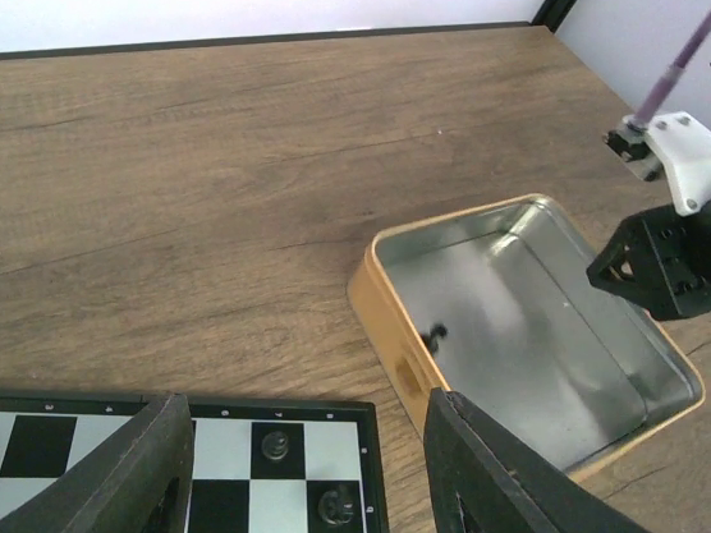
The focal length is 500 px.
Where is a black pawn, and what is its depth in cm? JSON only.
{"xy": [336, 501], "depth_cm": 27.7}
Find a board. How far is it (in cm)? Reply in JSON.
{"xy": [248, 499], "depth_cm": 26.9}
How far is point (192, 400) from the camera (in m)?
0.294
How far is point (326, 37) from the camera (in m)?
0.606
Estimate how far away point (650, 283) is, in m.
0.293
